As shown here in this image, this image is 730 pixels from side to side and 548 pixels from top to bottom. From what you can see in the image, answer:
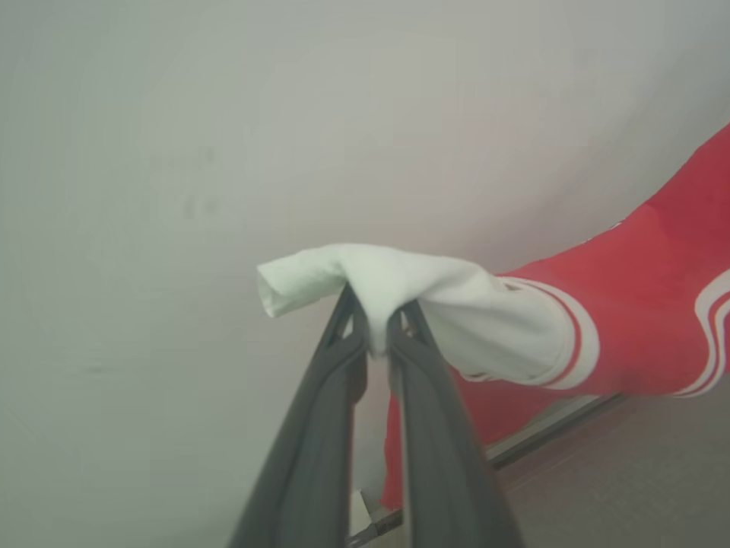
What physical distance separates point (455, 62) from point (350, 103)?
7.3 centimetres

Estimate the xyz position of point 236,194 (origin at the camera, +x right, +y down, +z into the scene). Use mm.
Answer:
(-81, -51, 241)

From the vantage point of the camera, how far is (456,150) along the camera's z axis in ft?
0.851

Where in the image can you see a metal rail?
(553, 429)

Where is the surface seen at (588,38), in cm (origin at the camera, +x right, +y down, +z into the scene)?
(15.6, -16.4, 23.6)

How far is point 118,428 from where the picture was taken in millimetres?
323

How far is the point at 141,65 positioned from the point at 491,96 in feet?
0.692

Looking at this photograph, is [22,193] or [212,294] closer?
[22,193]

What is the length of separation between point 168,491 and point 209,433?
0.093 metres

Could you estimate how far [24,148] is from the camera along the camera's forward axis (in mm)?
203

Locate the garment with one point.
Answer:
[706, 250]

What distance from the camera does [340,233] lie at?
27.3 centimetres

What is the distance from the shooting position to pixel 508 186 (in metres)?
0.285

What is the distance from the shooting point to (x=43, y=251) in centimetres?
23.4

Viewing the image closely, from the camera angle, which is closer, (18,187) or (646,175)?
(18,187)

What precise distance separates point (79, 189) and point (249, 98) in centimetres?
11.2

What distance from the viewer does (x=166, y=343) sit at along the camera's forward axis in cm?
28.9

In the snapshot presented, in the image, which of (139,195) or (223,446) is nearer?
(139,195)

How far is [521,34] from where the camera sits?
0.743 ft
